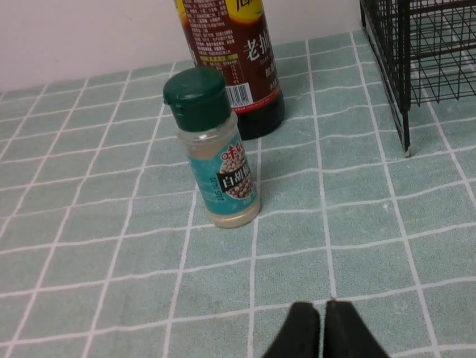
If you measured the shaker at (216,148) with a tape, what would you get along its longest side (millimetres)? about 106 millimetres
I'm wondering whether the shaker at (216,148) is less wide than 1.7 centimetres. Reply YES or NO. NO
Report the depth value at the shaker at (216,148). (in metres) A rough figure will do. about 0.31 metres
